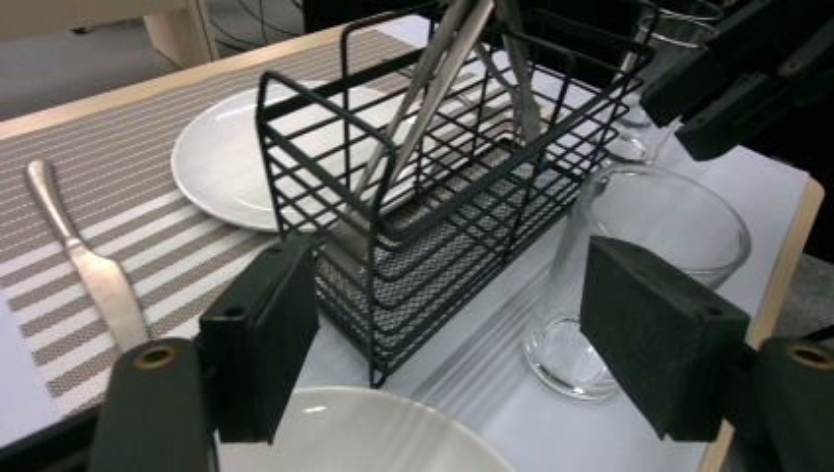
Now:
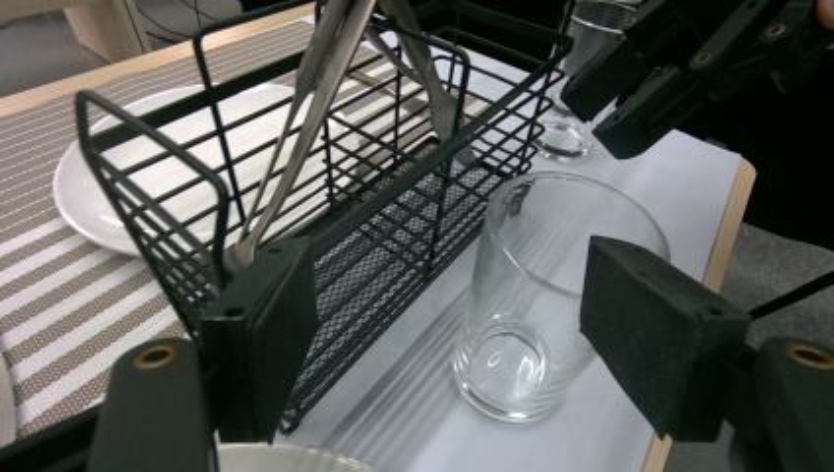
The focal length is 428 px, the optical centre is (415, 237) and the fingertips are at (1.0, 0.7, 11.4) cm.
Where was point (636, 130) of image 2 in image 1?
[719, 132]
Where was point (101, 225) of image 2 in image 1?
[212, 197]
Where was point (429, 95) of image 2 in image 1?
[519, 94]
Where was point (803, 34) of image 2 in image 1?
out of view
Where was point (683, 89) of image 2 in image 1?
[770, 95]
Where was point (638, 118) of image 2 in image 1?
[722, 121]
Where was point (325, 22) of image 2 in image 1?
[447, 21]
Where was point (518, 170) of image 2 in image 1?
[587, 172]
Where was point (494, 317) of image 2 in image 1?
[564, 304]
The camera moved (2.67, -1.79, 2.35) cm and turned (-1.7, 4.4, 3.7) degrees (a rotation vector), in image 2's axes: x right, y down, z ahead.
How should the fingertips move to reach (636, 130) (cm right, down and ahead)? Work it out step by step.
In image 1: (719, 132)
Lens distortion: small, but the parallax is too slight for a reliable depth
Depth by eye: about 18.3 cm
Right of the camera = (x - centre x) * depth / focal length = (636 - 415) * 18.3 / 428 = 9.4 cm
Down from the camera = (y - centre y) * depth / focal length = (130 - 237) * 18.3 / 428 = -4.6 cm
From the fingertips = (right, down, depth) - fingertips = (9.4, -4.6, 18.3) - (1.0, 0.7, 11.4) = (8.4, -5.3, 6.9) cm
Would the fingertips close on that exact spot? no
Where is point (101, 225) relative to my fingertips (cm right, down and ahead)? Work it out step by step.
In image 1: (212, 197)
Lens distortion: small
Corrected for the turn = (212, 197) rotated by (1.7, -4.4, -3.7) degrees = (167, 197)
Shift in x = 167 - 101 = 66 px
Pixels from centre = 167 - 415 = -248 px
Depth = (focal length * move right - pixels from centre * move ahead) / shift = (428 * 2.67 - (-248) * 2.35) / 66 = (1142.76 - (-582.8)) / 66 = 1725.56 / 66 = 26.1 cm
Right of the camera: about -19.4 cm
Down from the camera: about -0.8 cm
From the fingertips = (right, down, depth) - fingertips = (-19.4, -0.8, 26.1) - (1.0, 0.7, 11.4) = (-20.4, -1.5, 14.7) cm
Would the fingertips close on that exact spot? no
